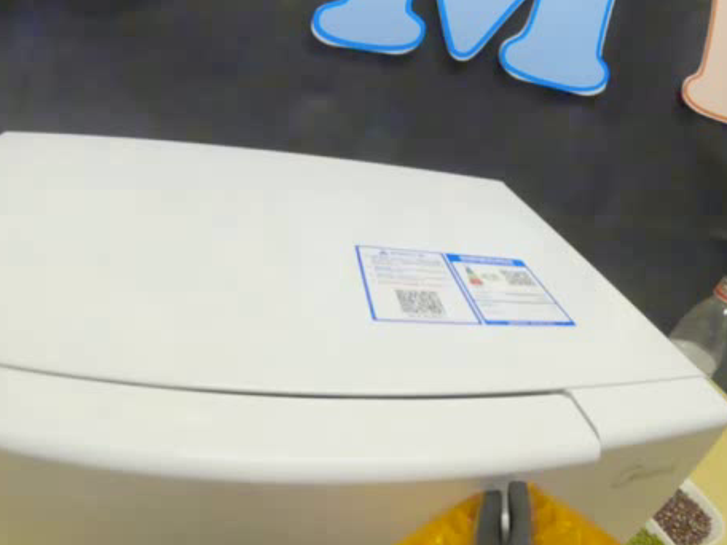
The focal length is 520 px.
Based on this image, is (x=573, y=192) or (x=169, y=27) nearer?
(x=169, y=27)

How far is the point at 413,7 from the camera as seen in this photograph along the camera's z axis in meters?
0.476

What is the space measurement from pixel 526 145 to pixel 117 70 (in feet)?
1.550

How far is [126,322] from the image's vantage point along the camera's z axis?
0.171m

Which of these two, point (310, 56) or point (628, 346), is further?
point (310, 56)

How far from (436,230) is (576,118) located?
39.2 cm

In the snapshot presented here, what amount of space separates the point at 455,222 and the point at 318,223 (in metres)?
0.085

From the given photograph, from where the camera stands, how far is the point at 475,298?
22.3cm

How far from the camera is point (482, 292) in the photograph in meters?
0.228

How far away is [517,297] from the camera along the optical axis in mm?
230

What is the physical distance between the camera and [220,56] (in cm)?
46.1

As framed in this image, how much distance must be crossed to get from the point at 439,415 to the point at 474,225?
0.568 feet

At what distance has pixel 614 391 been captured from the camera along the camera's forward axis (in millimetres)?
172

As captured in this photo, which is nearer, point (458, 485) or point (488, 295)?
point (458, 485)

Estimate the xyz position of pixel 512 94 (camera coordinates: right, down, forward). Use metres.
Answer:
(0.162, -0.234, 0.535)

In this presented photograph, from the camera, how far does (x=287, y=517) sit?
14.4 cm

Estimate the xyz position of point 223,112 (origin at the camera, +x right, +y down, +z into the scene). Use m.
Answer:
(-0.152, -0.182, 0.492)

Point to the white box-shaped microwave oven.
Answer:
(222, 380)
